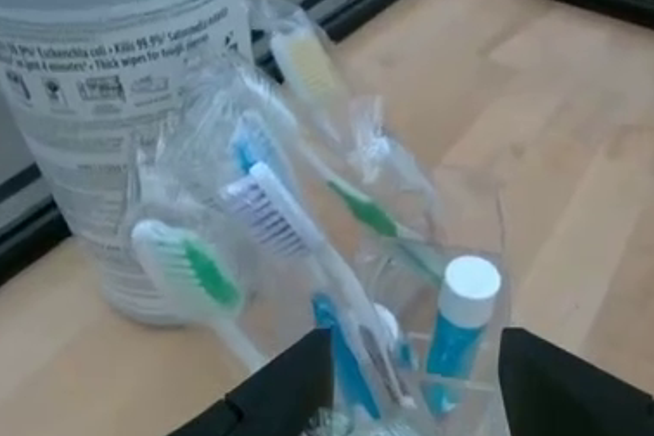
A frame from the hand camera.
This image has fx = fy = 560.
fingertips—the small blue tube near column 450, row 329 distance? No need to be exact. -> 0.13 m
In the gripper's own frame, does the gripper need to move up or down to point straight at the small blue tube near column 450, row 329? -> down
